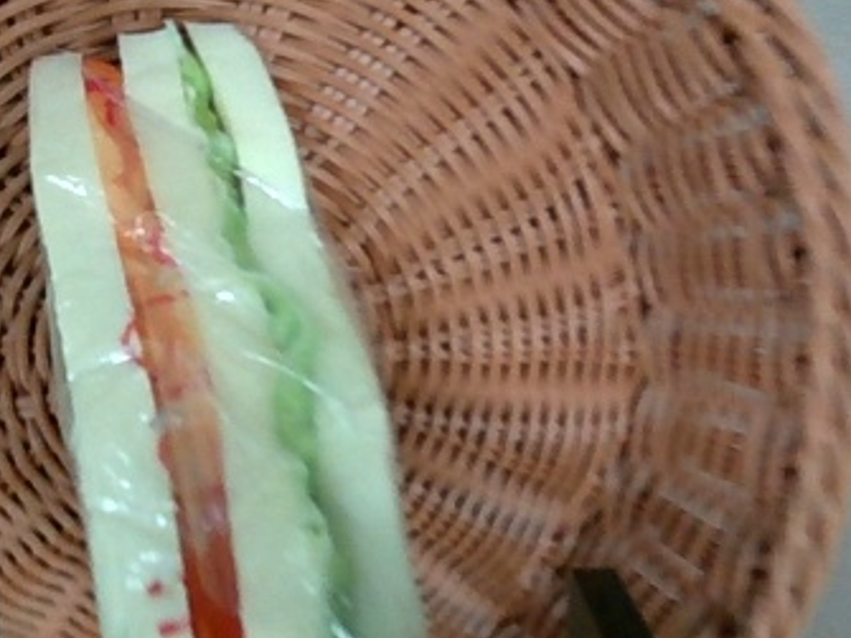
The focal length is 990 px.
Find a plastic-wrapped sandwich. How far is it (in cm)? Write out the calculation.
Location: (222, 395)
Edge pixels: (66, 435), (377, 383)
Span in pixels = sqrt((377 - 66)**2 + (435 - 383)**2) = 315 px
True span ~ 5.0 cm
Depth = focal length * true span / span in pixels = 990 * 5.0 / 315 = 15.7 cm
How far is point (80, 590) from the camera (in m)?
0.25
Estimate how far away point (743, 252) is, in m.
0.21
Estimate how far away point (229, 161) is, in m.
0.19
